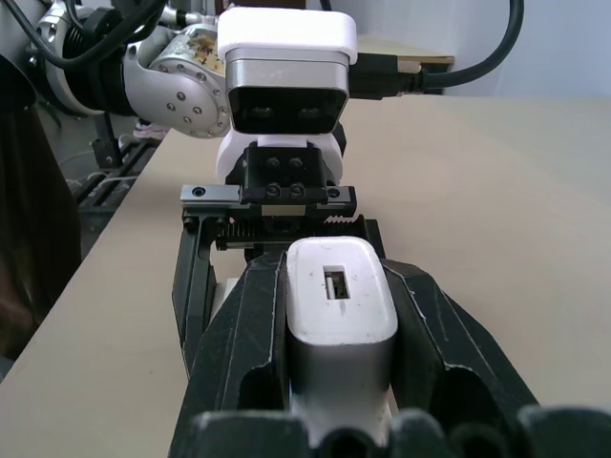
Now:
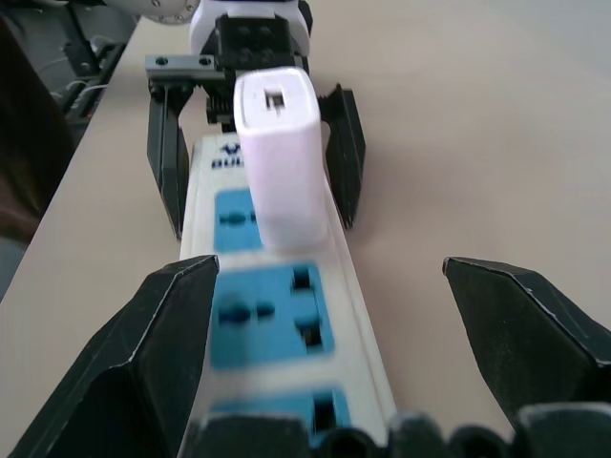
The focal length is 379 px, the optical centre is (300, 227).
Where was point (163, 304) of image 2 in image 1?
on the gripper
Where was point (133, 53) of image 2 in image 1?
[157, 163]
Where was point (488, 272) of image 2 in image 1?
on the gripper
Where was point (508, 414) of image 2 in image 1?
on the gripper
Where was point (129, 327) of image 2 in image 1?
on the gripper
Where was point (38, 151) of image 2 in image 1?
[46, 239]
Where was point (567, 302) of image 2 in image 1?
on the gripper
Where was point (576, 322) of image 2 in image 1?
on the gripper
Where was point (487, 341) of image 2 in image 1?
on the gripper
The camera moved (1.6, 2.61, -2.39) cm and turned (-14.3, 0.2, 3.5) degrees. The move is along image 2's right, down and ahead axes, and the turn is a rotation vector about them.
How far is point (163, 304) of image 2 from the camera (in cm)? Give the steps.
Match in image 1: it moves with the camera, so can't triangulate
Depth by eye ≈ 6.7 cm
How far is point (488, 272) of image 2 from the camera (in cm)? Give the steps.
Match in image 1: it moves with the camera, so can't triangulate
Depth by eye ≈ 8.3 cm
